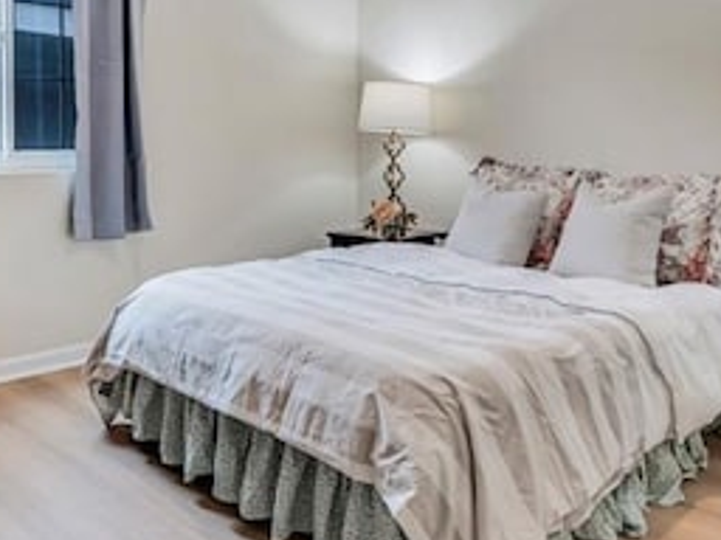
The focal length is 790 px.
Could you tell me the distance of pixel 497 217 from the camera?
142 inches

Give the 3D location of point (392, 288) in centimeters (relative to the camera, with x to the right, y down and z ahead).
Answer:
(11, 5, 290)

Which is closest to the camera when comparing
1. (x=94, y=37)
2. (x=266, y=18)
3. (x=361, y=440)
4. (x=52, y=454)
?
(x=361, y=440)

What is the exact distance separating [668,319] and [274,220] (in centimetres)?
250

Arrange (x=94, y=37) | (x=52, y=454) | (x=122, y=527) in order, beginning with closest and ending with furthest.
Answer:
(x=122, y=527) < (x=52, y=454) < (x=94, y=37)

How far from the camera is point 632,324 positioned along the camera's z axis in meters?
2.53

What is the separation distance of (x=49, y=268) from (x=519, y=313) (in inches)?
88.3

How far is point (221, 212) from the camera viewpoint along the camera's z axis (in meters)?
4.34

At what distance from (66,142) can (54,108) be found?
0.17 metres

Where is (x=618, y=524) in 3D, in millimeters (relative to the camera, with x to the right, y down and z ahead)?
(703, 679, 2373)

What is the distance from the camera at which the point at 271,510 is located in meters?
2.39

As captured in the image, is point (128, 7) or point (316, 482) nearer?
point (316, 482)

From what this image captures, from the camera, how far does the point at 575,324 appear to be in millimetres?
2440

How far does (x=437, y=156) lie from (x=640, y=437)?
2.48 m

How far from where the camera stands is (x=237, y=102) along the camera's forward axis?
431 centimetres

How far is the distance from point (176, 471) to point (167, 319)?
50 centimetres

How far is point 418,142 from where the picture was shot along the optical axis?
469 cm

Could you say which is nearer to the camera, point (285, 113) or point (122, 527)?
point (122, 527)

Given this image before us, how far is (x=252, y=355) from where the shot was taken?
7.73ft

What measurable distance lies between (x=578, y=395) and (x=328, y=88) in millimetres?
3021

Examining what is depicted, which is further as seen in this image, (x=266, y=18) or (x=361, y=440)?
(x=266, y=18)

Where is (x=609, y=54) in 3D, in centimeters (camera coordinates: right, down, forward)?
(119, -104, 374)

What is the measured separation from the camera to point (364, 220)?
490 cm
